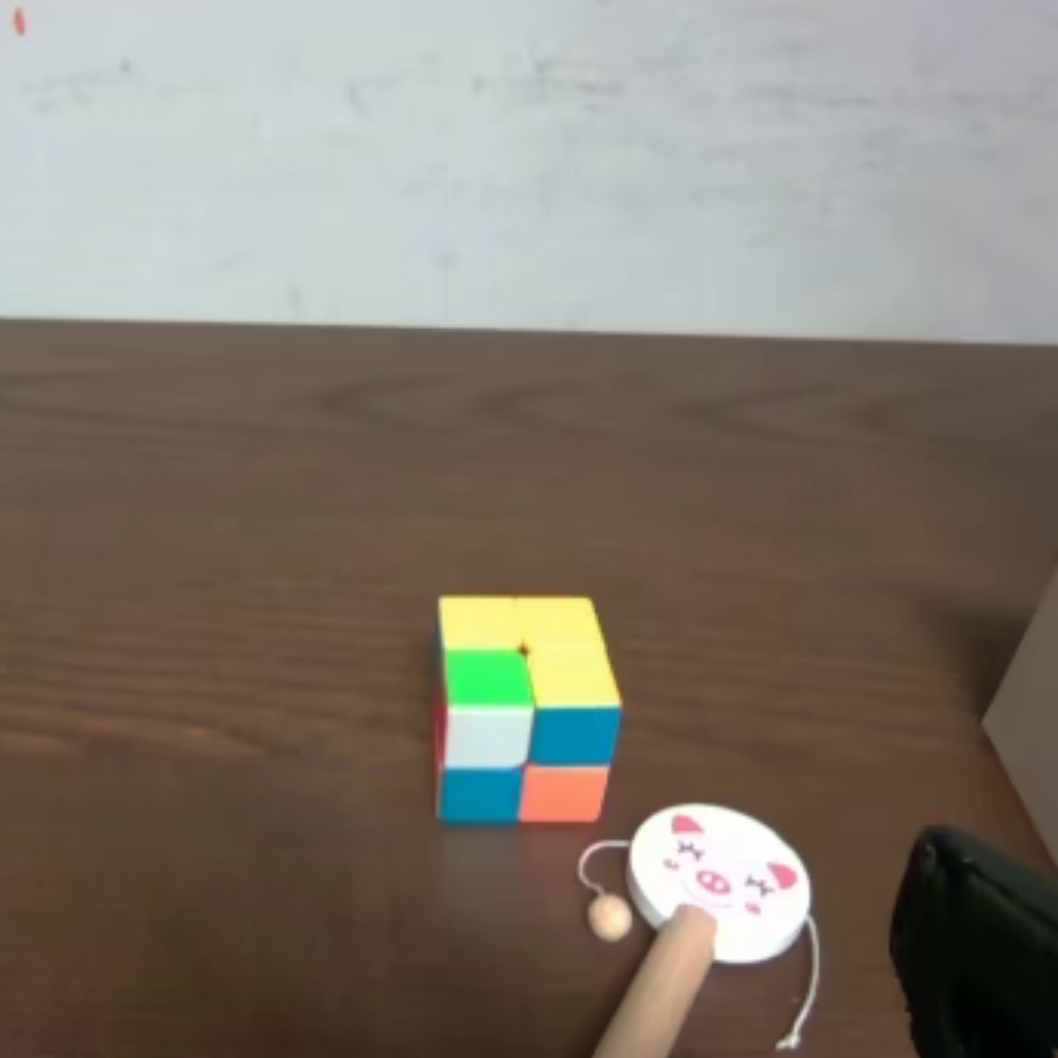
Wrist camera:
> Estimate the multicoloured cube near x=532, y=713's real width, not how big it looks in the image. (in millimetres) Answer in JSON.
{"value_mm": 50}
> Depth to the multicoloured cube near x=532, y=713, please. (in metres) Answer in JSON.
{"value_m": 0.279}
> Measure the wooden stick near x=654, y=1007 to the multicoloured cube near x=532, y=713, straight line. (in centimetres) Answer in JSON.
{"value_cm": 8.0}
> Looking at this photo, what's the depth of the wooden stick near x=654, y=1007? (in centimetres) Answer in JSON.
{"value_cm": 24.5}
